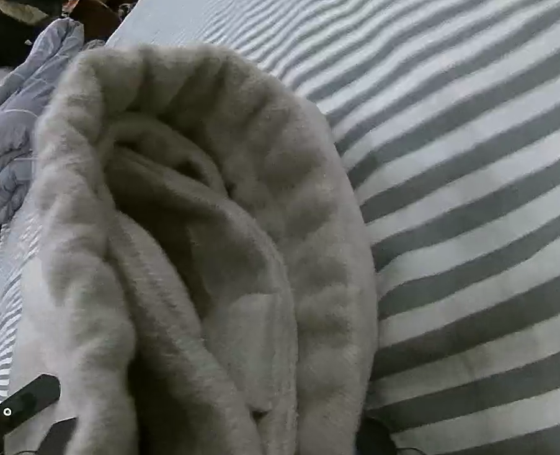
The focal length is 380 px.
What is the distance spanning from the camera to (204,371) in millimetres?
74

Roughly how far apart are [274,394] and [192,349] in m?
0.023

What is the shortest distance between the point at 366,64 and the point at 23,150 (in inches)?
43.50

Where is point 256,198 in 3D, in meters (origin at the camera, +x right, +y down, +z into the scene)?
(-0.007, -0.009, 0.118)

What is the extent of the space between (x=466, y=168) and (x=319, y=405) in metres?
0.081

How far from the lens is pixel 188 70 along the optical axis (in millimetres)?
111

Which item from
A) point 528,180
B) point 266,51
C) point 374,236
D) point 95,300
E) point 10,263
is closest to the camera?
point 95,300

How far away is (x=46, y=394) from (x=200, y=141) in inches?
7.17

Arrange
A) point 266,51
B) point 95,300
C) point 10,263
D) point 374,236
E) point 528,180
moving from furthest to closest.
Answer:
1. point 10,263
2. point 266,51
3. point 374,236
4. point 528,180
5. point 95,300

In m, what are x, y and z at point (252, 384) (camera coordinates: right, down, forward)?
(-0.006, 0.037, 0.084)

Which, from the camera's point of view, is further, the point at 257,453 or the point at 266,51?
the point at 266,51

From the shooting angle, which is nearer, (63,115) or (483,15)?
(63,115)

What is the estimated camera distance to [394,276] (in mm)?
110

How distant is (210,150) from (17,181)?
3.757 ft

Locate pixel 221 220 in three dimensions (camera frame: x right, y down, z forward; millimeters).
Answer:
(-17, -2, 107)

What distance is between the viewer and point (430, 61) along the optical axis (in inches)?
5.22

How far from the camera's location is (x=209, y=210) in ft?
0.353

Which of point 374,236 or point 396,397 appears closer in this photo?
point 396,397

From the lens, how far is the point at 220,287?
0.106m

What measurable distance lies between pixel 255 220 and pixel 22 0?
2510mm

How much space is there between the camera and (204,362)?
0.248 feet

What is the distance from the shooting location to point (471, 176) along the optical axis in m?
0.105

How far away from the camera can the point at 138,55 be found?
103 mm
